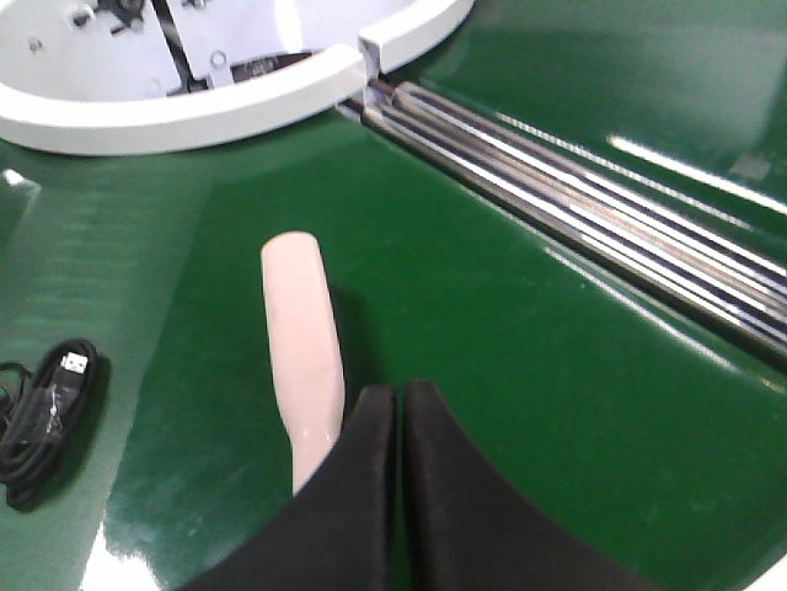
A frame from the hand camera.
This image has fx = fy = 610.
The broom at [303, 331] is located 22.4 centimetres from the end effector's fingertips.
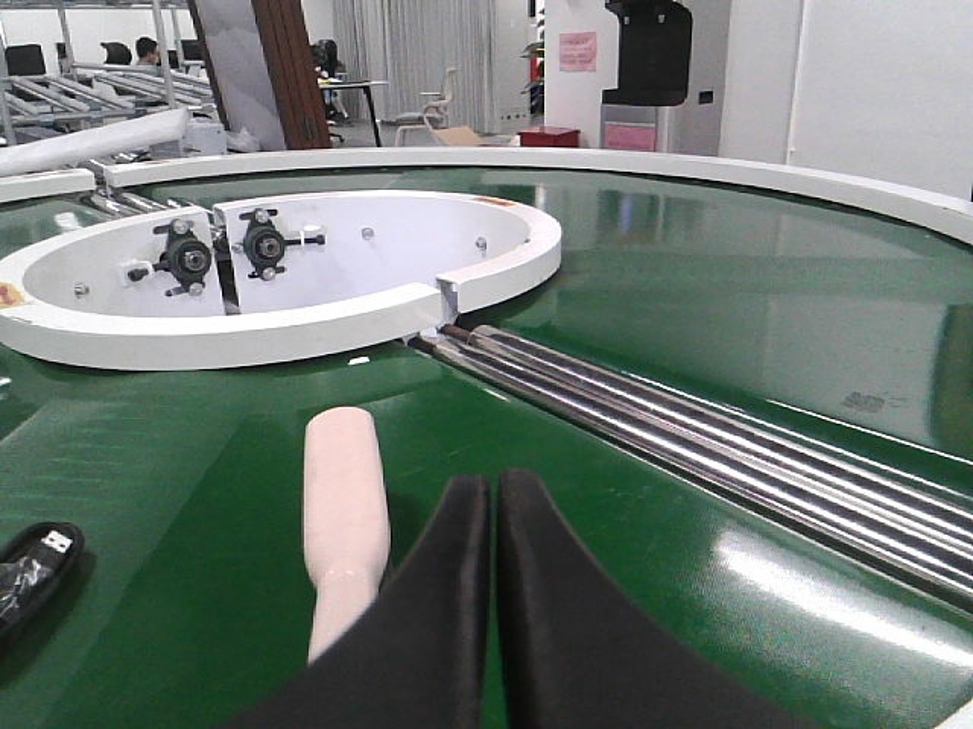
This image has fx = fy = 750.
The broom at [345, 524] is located 21.7 centimetres from the end effector's fingertips.
